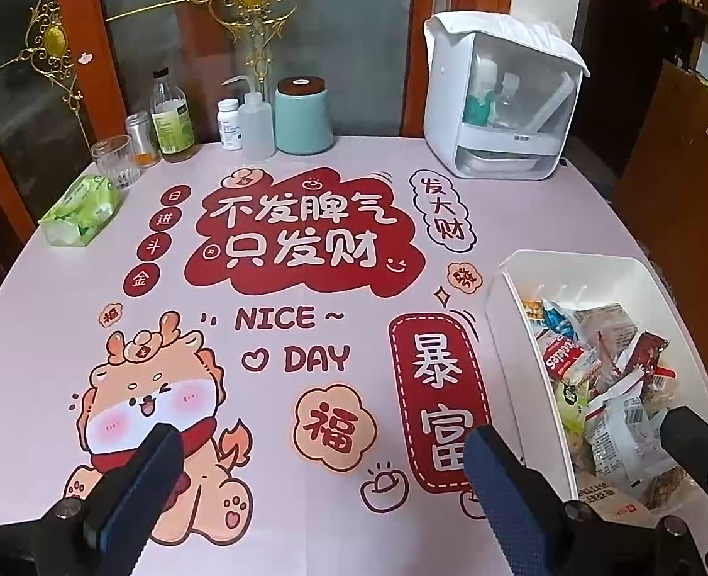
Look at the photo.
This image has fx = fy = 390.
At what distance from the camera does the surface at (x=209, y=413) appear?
35.3 cm.
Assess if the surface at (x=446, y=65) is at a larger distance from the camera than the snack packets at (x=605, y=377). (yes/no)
Yes.
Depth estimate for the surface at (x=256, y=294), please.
46.2 cm.
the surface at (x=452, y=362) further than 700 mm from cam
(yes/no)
No.
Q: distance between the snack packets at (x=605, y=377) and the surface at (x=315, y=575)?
35.2 cm.
